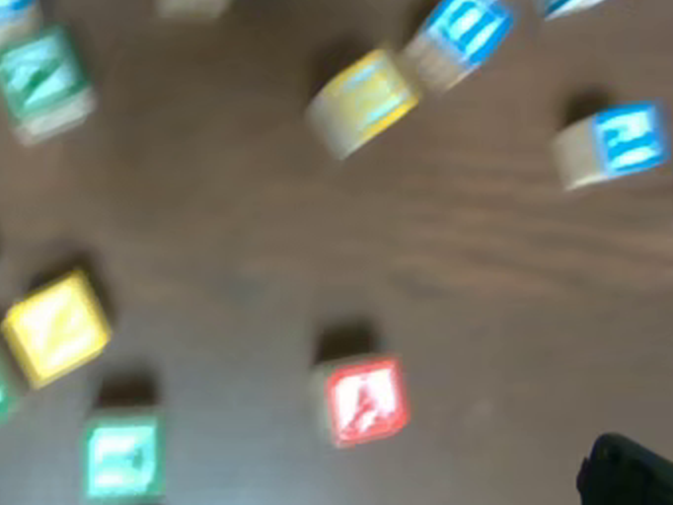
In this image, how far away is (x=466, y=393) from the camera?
0.313 metres

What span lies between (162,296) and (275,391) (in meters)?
0.066

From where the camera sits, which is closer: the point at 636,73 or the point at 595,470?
the point at 595,470

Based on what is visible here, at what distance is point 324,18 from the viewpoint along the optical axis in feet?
1.009

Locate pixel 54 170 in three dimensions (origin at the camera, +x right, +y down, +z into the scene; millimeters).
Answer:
(-124, -36, 269)

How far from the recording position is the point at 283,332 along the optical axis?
291 mm

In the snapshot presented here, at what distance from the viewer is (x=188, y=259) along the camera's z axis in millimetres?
282

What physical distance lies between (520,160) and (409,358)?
0.370 feet

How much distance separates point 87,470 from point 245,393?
0.247 feet

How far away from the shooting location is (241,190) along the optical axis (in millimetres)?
290

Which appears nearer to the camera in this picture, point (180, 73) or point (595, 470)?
point (595, 470)

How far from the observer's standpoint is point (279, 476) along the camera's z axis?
0.286 m

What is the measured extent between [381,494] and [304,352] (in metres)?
0.074

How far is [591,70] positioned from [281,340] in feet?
0.696

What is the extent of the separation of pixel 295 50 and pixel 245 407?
0.549ft

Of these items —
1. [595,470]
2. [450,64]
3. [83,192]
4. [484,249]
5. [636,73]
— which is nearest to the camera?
[595,470]

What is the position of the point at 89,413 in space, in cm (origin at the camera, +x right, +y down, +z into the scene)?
(-10.6, 6.9, 26.6)

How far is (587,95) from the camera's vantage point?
0.343m

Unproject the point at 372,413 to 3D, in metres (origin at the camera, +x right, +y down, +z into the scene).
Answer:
(0.014, 0.066, 0.269)

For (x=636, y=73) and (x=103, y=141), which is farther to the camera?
(x=636, y=73)

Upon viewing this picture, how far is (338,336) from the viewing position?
298mm

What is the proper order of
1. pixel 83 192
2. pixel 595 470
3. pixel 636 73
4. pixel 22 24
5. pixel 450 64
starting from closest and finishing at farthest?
pixel 595 470
pixel 22 24
pixel 83 192
pixel 450 64
pixel 636 73

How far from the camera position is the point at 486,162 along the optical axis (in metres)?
0.324
